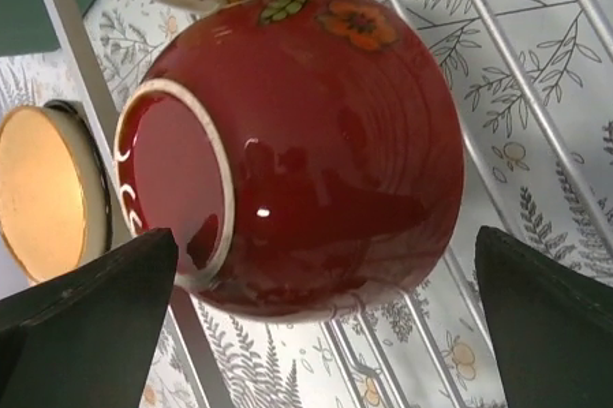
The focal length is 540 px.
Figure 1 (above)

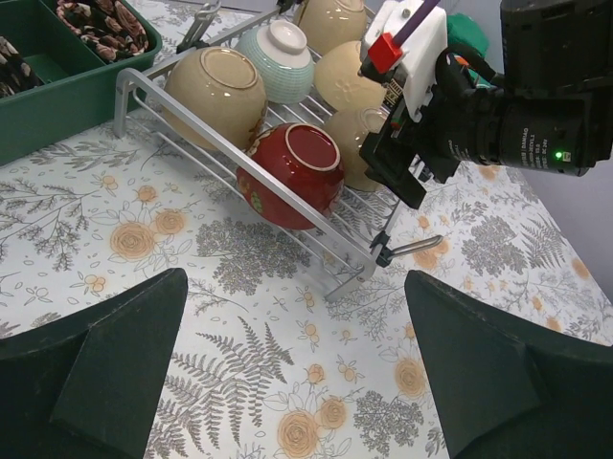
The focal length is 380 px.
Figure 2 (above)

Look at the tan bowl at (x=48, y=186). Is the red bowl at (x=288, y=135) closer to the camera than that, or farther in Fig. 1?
Closer

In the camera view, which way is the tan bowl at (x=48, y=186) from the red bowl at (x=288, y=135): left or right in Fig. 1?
Left

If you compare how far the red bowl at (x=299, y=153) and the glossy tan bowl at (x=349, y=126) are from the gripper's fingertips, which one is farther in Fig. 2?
The glossy tan bowl

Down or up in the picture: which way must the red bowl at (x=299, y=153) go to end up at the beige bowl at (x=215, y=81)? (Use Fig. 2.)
Up

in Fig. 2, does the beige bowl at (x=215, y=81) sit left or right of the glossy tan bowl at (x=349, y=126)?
Left

